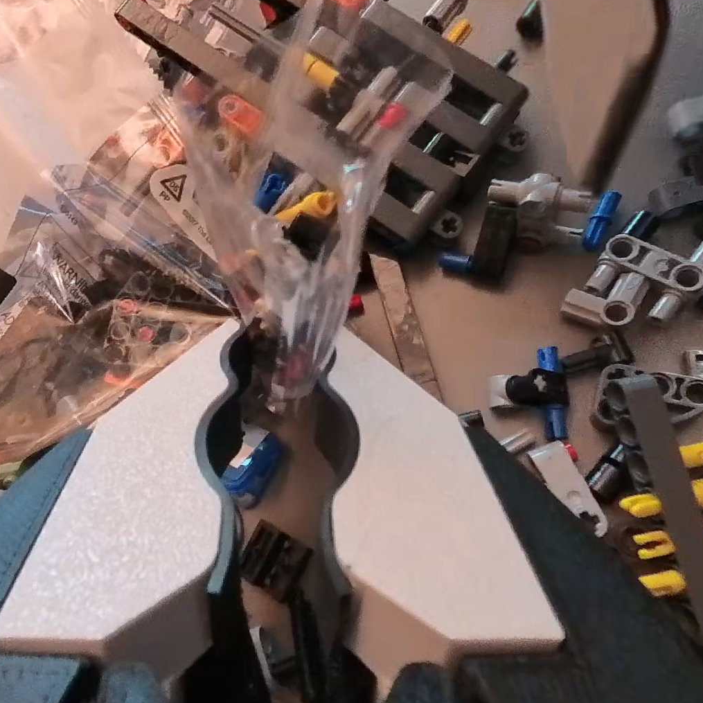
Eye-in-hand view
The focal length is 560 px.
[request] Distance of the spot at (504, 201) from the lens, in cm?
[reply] 15.7
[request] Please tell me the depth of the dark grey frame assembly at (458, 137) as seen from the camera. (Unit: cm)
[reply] 16.5
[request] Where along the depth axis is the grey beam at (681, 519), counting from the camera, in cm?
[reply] 12.5
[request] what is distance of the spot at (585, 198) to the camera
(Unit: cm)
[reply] 14.6
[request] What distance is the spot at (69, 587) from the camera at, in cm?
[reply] 6.3
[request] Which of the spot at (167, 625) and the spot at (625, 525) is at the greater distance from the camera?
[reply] spot at (625, 525)
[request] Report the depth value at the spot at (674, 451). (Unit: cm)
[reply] 12.8
